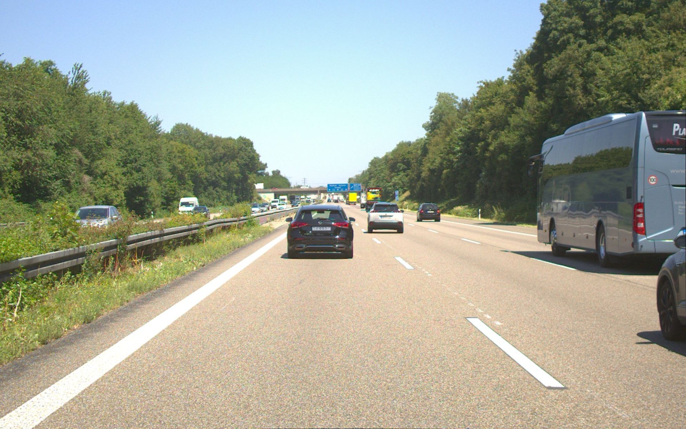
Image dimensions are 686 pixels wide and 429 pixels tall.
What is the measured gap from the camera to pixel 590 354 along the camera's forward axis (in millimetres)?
12385

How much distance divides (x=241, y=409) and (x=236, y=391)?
79 cm

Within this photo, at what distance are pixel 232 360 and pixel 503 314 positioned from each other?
567cm

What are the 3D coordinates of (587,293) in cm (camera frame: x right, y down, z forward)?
(415, 139, 2055)

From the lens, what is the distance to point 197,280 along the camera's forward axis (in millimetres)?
23186

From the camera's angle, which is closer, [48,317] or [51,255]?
[48,317]

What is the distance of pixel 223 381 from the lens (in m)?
10.4

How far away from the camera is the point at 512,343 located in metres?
13.2

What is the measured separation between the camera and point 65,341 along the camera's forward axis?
44.0 feet

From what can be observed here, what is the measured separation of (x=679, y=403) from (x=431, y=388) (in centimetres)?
197

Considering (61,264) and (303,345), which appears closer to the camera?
(303,345)

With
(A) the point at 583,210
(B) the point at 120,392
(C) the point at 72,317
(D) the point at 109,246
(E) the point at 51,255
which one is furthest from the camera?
(A) the point at 583,210

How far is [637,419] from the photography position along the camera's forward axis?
8.72 m

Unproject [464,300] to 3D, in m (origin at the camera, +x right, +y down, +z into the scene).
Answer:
(1.90, 1.38, 18.81)

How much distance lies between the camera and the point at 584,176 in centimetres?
3207

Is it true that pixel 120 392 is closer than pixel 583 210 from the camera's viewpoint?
Yes

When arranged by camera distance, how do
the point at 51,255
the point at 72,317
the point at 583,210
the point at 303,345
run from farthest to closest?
1. the point at 583,210
2. the point at 51,255
3. the point at 72,317
4. the point at 303,345

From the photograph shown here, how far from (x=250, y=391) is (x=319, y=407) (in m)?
1.04

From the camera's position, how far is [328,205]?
103ft

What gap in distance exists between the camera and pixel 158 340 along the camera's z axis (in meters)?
13.5

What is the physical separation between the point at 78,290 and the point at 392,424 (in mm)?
9843

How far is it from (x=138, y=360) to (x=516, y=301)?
28.5ft

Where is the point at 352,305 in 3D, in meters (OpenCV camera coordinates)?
(0.17, 1.39, 17.95)
